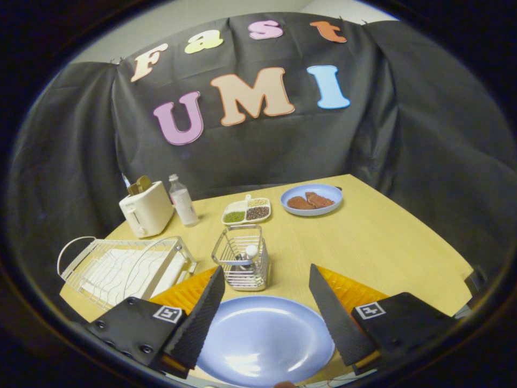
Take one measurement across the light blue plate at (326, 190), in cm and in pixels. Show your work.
True size ≈ 19.8 cm
Edge pixels: (280, 199), (342, 199)
Apparent size = 342 − 280 = 62 px
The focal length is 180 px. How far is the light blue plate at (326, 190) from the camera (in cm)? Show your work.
Distance from the camera = focal length × true size / apparent size = 180 × 19.8 / 62 = 57.5 cm
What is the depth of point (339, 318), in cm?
7.0
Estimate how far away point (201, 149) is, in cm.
81.9
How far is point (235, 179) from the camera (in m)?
0.875
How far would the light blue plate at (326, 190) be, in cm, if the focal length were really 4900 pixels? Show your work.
Distance from the camera = focal length × true size / apparent size = 4900 × 19.8 / 62 = 1564.8 cm
